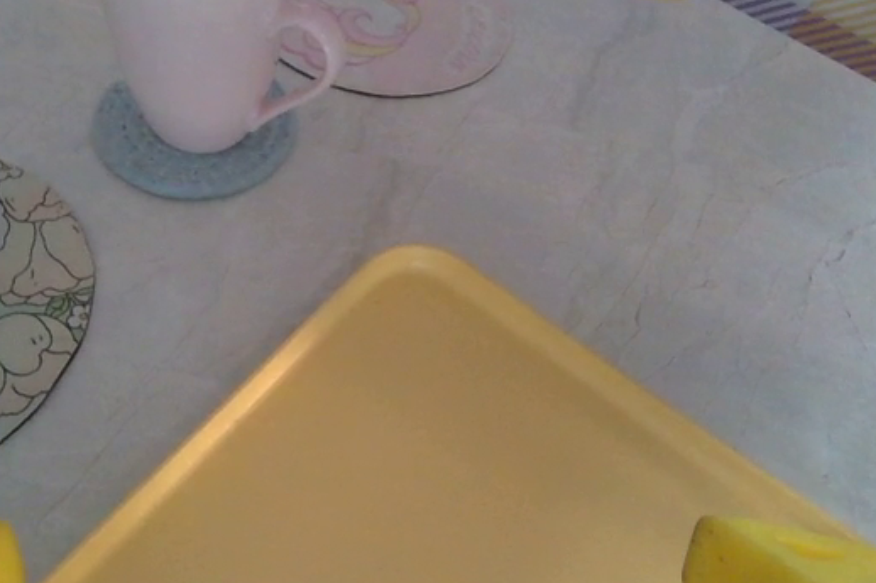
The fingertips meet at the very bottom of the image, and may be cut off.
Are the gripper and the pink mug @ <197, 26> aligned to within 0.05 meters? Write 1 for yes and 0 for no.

0

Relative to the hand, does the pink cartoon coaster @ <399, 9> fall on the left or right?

Right

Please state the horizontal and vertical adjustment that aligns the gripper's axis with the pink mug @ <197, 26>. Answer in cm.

Left: 6.0 centimeters / up: 5.7 centimeters

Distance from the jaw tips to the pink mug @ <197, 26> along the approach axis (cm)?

~21.6 centimeters

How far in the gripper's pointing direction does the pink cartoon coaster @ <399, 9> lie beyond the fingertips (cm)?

~40.7 centimeters

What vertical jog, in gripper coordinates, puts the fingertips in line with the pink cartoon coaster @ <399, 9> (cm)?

Up: 5.7 centimeters

